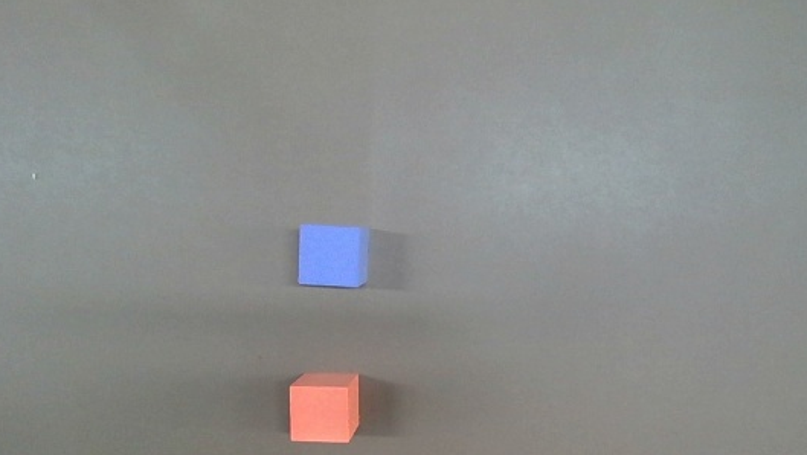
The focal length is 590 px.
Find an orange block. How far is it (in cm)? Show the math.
Pixel: (322, 397)
Edge pixels: (324, 373), (324, 442)
Apparent span = 442 - 373 = 69 px
Actual span ~ 7.5 cm
Depth = focal length * actual span / apparent span = 590 * 7.5 / 69 = 64.1 cm
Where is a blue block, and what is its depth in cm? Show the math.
Pixel: (331, 249)
Edge pixels: (299, 255), (366, 255)
Apparent span = 366 - 299 = 67 px
Actual span ~ 6.8 cm
Depth = focal length * actual span / apparent span = 590 * 6.8 / 67 = 59.9 cm
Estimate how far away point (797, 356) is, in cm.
65.9
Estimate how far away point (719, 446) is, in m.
0.68
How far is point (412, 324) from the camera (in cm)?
66.5
